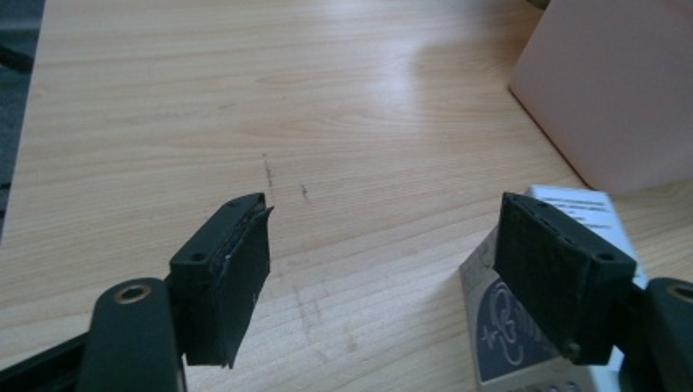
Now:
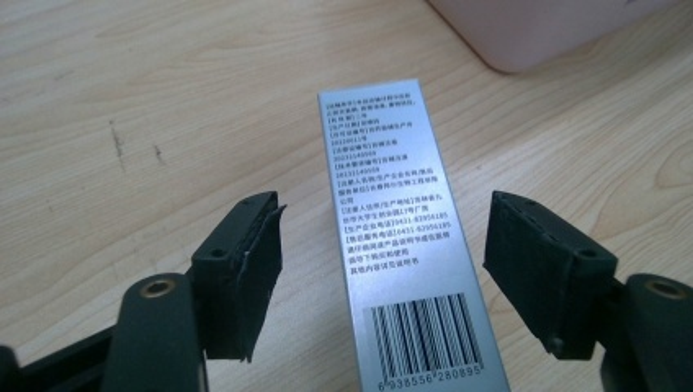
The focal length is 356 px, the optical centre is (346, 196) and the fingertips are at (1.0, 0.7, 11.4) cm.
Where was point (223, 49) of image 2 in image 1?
[363, 117]
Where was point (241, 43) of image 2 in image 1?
[378, 115]
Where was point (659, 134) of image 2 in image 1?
out of view
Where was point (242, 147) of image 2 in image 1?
[379, 204]
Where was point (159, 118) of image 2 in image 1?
[306, 161]
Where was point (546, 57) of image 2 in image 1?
[637, 188]
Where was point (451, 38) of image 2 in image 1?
[553, 153]
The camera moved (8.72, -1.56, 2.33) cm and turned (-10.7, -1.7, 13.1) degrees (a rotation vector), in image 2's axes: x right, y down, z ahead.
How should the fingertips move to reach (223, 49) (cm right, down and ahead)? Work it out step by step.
Same point in image 1: (363, 117)
Lens distortion: small
With the camera's turn undone = (363, 117) rotated by (10.7, 1.7, -13.1) degrees = (347, 41)
Parallax in x = 347 − 223 = 124 px
Pixels from centre = 347 − 346 = 1 px
Depth = (focal length × move right − pixels from centre × move ahead) ÷ parallax = (356 × 8.72 − 1 × 2.33) ÷ 124 = (3104.32 − 2.33) ÷ 124 = 3101.99 ÷ 124 = 25.0 cm
Right of the camera ≈ -8.8 cm
Down from the camera ≈ -10.4 cm
Offset = (right, down, depth) − fingertips = (-8.8, -10.4, 25.0) − (1.0, 0.7, 11.4) = (-9.8, -11.1, 13.6) cm
Between the fingers? no
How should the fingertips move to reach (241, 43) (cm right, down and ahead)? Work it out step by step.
Same point in image 1: (378, 115)
Lens distortion: small
With the camera's turn undone = (378, 115) rotated by (10.7, 1.7, -13.1) degrees = (363, 34)
Parallax in x = 363 − 241 = 122 px
Pixels from centre = 363 − 346 = 17 px
Depth = (focal length × move right − pixels from centre × move ahead) ÷ parallax = (356 × 8.72 − 17 × 2.33) ÷ 122 = (3104.32 − 39.61) ÷ 122 = 3064.71 ÷ 122 = 25.1 cm
Right of the camera = (x − centre x) × depth ÷ focal length = (241 − 346) × 25.1 ÷ 356 = -7.4 cm
Down from the camera = (y − centre y) × depth ÷ focal length = (43 − 196) × 25.1 ÷ 356 = -10.8 cm
Offset = (right, down, depth) − fingertips = (-7.4, -10.8, 25.1) − (1.0, 0.7, 11.4) = (-8.4, -11.5, 13.7) cm
Between the fingers? no
